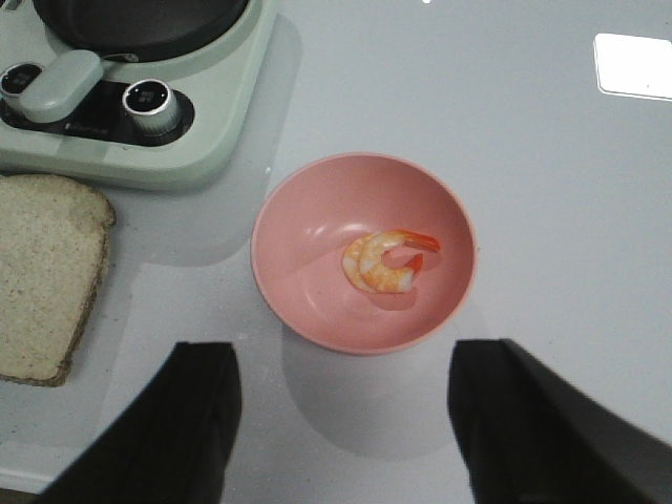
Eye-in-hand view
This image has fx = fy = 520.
**How far into the scene is the spot at column 122, row 133, counting from the camera?**
346 millimeters.

**In this photo, does the spot at column 154, row 236 lie less than 600 millimeters from the point the shot was taken from? True or false?**
True.

**Do you think the spot at column 89, row 67 or the spot at column 194, row 363 is closer to the camera?**
The spot at column 194, row 363.

**What's the range from the camera to the spot at column 393, row 488?**
301 millimeters.

**Of the two, the spot at column 563, row 407 and the spot at column 57, row 349, which is closest to the camera?**
The spot at column 563, row 407.

